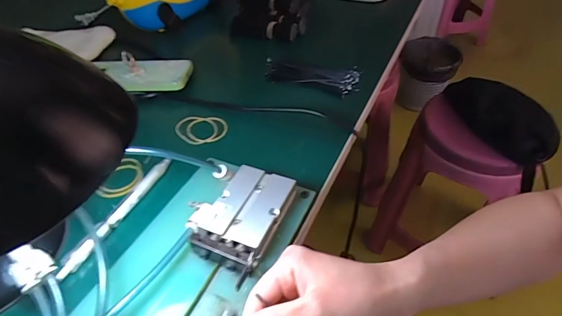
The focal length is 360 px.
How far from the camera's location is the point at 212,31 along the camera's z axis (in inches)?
26.42

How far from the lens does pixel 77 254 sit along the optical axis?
0.30m

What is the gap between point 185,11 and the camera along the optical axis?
0.62 meters

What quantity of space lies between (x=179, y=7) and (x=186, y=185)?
391 millimetres

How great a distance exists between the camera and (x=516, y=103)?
781 millimetres

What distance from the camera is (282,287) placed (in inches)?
9.74

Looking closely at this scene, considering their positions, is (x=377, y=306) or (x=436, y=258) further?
(x=436, y=258)

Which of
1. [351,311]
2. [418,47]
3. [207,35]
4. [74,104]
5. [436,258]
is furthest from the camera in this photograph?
[418,47]

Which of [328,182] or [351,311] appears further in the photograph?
[328,182]

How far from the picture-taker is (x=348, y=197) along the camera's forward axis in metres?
1.23

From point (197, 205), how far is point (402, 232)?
31.73 inches

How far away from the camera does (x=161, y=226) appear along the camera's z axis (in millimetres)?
321

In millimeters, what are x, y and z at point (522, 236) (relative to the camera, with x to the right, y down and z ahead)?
(198, 64, 292)

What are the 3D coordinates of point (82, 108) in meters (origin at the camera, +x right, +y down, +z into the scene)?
(-0.094, -0.023, 0.169)

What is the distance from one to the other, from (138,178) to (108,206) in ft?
0.13

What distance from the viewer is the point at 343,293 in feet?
0.75

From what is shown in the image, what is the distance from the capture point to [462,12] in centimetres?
194.5

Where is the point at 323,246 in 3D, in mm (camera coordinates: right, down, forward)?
(137, 289, 1163)

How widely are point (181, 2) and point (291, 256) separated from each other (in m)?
0.52

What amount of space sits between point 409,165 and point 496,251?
59.7 centimetres

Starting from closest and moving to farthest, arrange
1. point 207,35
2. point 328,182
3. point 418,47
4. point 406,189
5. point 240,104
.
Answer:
point 328,182 < point 240,104 < point 207,35 < point 406,189 < point 418,47

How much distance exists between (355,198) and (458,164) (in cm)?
48.6
